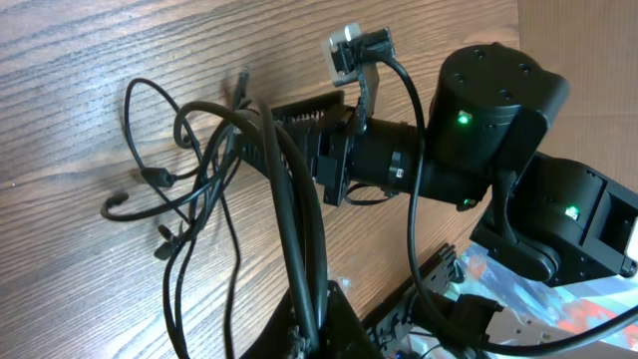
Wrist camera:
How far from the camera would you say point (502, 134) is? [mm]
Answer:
approximately 195 millimetres
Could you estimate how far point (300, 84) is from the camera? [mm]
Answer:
approximately 397 millimetres
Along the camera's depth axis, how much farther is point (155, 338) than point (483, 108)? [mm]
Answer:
approximately 139 millimetres
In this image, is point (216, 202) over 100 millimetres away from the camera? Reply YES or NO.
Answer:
YES
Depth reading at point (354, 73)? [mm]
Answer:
approximately 242 millimetres
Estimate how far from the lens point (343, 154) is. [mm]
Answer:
approximately 245 millimetres
